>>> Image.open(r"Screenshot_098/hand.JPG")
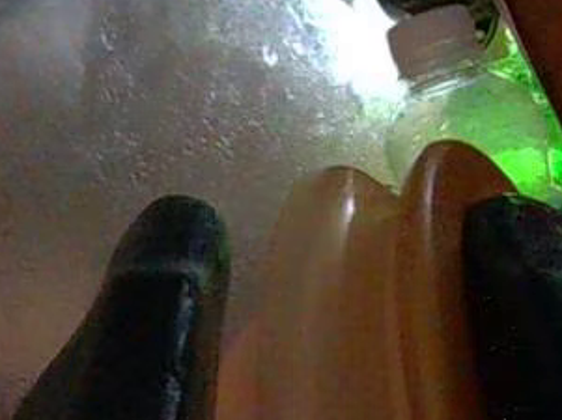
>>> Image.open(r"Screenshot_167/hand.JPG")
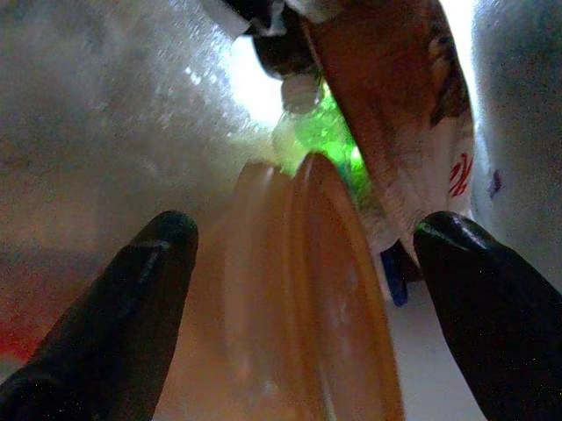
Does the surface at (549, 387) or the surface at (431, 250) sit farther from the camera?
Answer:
the surface at (431, 250)
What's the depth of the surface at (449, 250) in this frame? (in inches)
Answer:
3.3 in
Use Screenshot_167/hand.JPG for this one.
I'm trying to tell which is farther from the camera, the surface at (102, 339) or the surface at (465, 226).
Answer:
the surface at (465, 226)
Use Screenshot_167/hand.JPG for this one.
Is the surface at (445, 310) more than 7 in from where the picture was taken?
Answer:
no
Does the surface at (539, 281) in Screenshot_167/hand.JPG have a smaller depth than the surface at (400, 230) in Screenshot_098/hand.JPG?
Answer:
yes
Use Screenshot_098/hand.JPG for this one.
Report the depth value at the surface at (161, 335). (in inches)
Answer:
2.8 in
